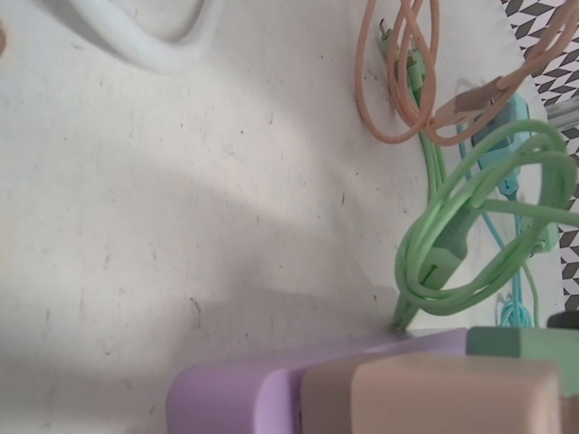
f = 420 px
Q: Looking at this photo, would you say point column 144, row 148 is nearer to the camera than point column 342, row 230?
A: yes
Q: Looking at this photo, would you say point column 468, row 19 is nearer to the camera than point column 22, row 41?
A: no
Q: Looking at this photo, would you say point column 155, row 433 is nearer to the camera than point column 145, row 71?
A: yes
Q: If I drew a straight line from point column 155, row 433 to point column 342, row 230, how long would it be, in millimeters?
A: 120 mm
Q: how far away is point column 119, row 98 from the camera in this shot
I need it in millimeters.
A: 109 mm
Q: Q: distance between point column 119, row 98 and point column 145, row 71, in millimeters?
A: 13 mm
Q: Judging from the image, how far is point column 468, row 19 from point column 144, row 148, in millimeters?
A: 418 mm
